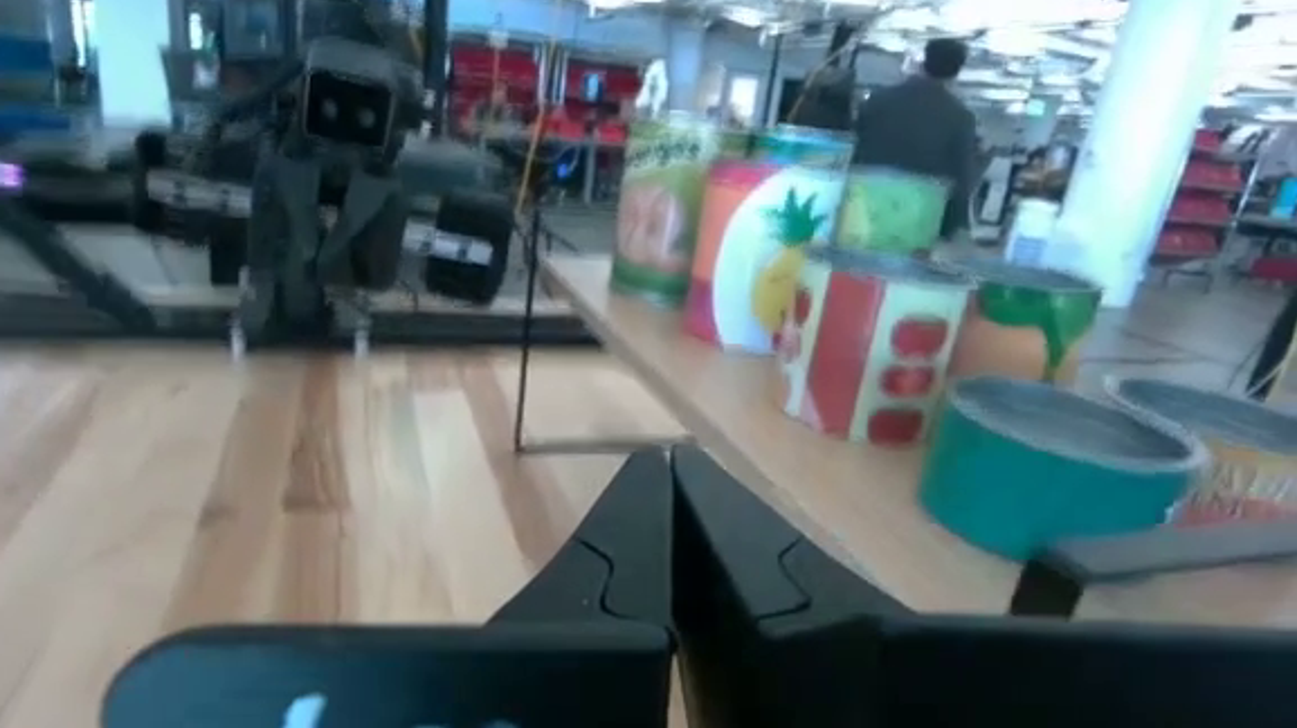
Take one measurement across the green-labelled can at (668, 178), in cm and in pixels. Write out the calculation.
Actual span ≈ 10.2 cm
Edges: (630, 293), (689, 116)
Span in pixels = √((689 - 630)² + (293 - 116)²) = 187 px
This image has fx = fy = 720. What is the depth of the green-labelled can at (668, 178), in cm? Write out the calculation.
Depth = focal length · actual span / span in pixels = 720 · 10.2 / 187 = 39.3 cm
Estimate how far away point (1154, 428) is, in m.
0.20
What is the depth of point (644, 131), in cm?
39.7
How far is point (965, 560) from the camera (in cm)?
18.7
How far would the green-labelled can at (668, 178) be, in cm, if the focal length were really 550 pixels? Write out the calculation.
Depth = focal length · actual span / span in pixels = 550 · 10.2 / 187 = 30.0 cm
